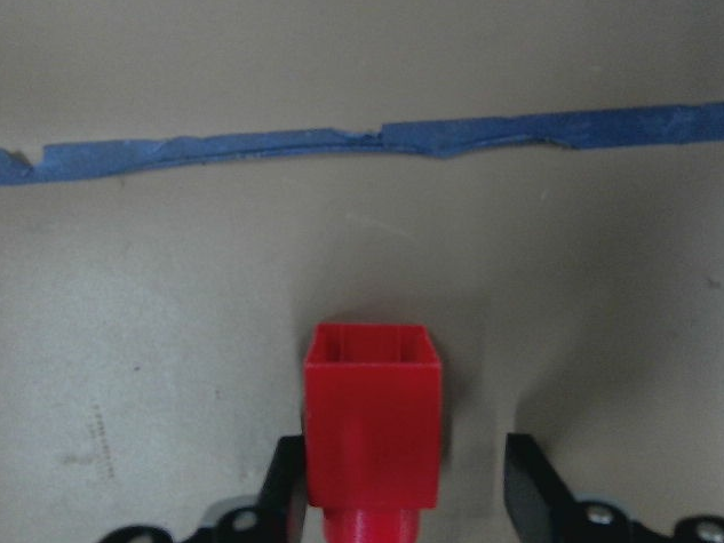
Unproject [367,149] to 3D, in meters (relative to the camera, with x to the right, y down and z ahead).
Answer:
(0.002, -0.032, 0.141)

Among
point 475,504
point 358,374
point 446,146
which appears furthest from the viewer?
point 475,504

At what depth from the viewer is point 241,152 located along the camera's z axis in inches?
5.54

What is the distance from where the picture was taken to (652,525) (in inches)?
6.39

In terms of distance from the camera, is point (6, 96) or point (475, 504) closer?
point (6, 96)

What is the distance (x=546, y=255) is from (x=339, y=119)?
0.07 metres

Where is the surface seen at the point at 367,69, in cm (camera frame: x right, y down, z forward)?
(0.1, -5.2, 13.7)

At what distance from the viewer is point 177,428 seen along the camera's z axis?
0.16 metres

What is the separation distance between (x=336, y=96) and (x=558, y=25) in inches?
2.33

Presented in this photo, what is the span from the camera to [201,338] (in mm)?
151

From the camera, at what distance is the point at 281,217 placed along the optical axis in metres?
0.14

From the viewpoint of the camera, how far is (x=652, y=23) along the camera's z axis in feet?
0.44

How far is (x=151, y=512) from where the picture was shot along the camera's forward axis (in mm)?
161

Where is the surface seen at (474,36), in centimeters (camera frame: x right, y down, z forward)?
(2.9, -6.0, 13.5)

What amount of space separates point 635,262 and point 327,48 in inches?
3.97

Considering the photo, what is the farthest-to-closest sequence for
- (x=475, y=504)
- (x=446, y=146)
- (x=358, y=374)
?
(x=475, y=504)
(x=446, y=146)
(x=358, y=374)

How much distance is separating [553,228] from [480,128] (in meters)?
0.03

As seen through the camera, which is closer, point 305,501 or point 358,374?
point 358,374

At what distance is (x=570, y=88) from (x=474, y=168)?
32 mm

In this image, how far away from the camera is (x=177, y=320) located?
15.0 centimetres

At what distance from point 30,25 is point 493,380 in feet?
0.51

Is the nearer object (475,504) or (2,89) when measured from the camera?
(2,89)

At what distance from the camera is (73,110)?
139 mm
